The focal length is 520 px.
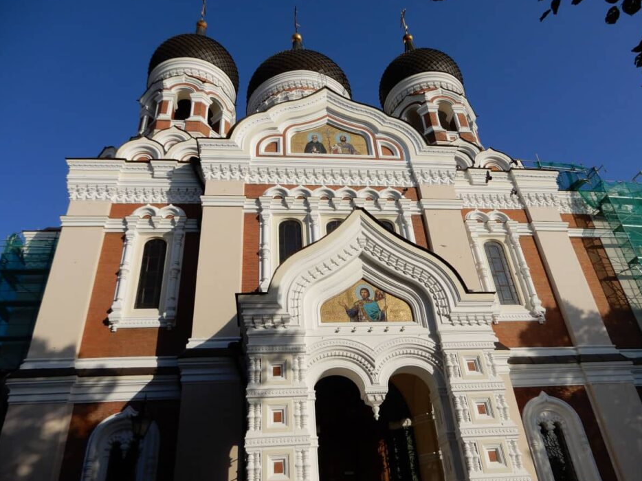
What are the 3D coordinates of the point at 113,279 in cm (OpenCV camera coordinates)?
(-406, 76, 1016)

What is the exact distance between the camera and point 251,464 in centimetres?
654

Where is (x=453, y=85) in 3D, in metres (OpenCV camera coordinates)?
(4.43, -5.19, 17.16)

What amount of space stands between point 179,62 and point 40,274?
26.0 ft

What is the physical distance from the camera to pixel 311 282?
7.88m

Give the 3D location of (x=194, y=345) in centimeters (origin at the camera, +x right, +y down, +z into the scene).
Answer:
(-213, 177, 880)

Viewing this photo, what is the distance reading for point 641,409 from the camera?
947 cm

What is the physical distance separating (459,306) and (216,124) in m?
11.1

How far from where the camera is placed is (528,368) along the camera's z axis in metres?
9.68

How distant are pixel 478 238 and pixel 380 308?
456cm

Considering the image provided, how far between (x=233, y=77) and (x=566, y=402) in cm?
1415

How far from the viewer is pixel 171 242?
1071 cm

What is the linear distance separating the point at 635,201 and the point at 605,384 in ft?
18.0

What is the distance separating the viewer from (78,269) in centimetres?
1004

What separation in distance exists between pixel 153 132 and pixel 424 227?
8200 millimetres

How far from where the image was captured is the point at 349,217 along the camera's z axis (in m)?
8.43

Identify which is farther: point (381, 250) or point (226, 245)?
point (226, 245)

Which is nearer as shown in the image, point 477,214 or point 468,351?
point 468,351

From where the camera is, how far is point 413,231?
35.4ft

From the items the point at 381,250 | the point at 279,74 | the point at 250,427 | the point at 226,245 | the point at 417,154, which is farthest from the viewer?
the point at 279,74

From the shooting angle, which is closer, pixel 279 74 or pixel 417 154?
pixel 417 154

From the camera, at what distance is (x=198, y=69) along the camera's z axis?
16.5m

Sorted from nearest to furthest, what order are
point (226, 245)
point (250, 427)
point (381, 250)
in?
point (250, 427), point (381, 250), point (226, 245)
